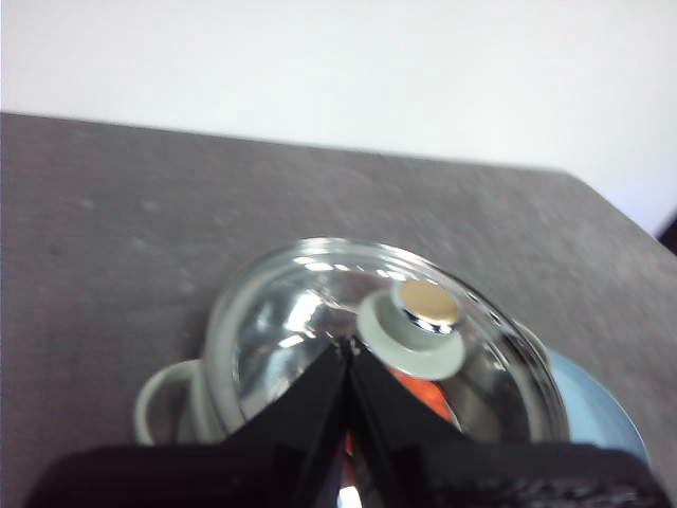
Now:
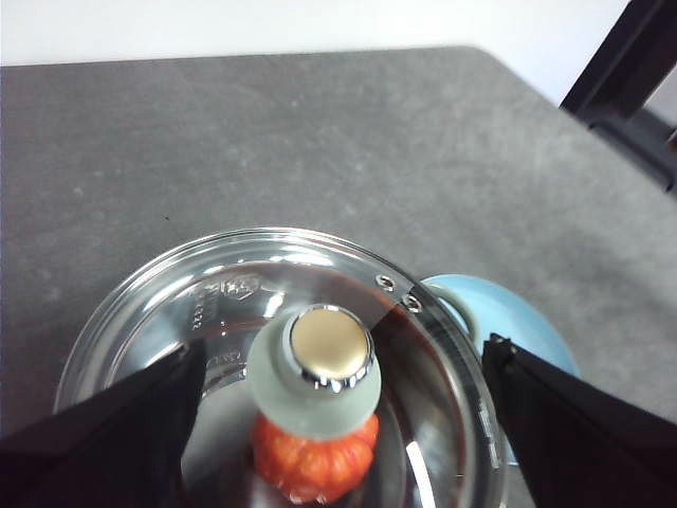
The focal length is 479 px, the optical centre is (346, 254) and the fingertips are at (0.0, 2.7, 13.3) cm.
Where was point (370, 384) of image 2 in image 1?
[454, 350]
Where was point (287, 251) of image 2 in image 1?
[390, 269]
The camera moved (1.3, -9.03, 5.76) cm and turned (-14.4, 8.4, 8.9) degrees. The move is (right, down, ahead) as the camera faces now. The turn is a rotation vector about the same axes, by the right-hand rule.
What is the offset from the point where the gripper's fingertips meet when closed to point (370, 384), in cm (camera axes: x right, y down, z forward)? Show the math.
Match in image 1: (454, 350)
Lens distortion: small
With the camera's turn undone = (454, 350) rotated by (14.4, -8.4, -8.9) degrees = (385, 216)
Parallax in y = 216 - 384 = -168 px
Pixels from centre = 216 - 254 = -38 px
Depth = (focal length · move down - pixels from centre · move ahead) / parallax = (479 · (-9.03) - (-38) · 5.76) / (-168) = (-4325.37 - (-218.88)) / (-168) = -4106.49 / (-168) = 24.4 cm
Right of the camera = (x - centre x) · depth / focal length = (370 - 346) · 24.4 / 479 = 1.2 cm
Down from the camera = (y - centre y) · depth / focal length = (384 - 254) · 24.4 / 479 = 6.6 cm
Offset = (right, down, depth) - fingertips = (1.2, 6.6, 24.4) - (0.0, 2.7, 13.3) = (1.2, 3.9, 11.1) cm
Is that point where the fingertips would close? no
